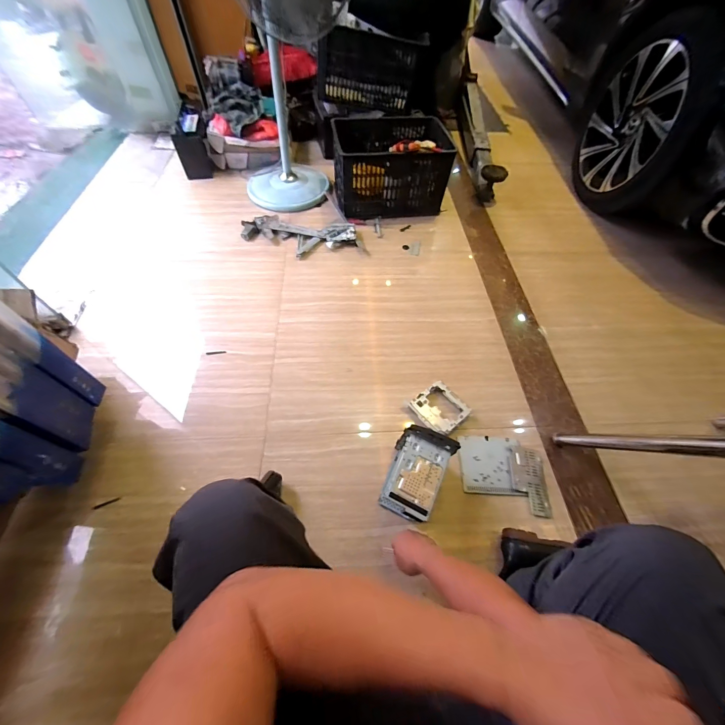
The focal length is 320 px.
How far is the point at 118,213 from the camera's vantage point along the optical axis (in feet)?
4.996

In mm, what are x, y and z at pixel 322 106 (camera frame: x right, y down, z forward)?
(-212, -1348, 1674)

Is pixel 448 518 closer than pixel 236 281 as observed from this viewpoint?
Yes

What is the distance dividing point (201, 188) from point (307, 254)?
2.695ft

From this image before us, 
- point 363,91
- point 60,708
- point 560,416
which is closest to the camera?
point 60,708

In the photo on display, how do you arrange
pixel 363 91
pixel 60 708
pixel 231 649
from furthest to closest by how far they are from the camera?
pixel 363 91
pixel 60 708
pixel 231 649

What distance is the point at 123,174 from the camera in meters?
1.670

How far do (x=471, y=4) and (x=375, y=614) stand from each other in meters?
2.342

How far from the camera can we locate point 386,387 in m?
0.994

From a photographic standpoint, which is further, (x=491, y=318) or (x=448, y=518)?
(x=491, y=318)

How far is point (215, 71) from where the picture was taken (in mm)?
1713

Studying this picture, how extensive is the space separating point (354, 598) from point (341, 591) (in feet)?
0.043

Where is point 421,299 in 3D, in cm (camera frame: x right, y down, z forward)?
(22.3, -24.0, 120.4)

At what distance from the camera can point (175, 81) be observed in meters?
1.980

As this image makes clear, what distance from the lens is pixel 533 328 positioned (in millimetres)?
1173

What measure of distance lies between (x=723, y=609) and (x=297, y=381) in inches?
36.48

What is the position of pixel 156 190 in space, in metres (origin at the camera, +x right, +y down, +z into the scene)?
(-1.052, -0.878, 1.628)

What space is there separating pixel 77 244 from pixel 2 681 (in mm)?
1452

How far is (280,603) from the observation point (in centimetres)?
26.2

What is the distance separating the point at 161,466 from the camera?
85.7cm

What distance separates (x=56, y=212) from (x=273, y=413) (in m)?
1.804

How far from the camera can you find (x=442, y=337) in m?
1.171
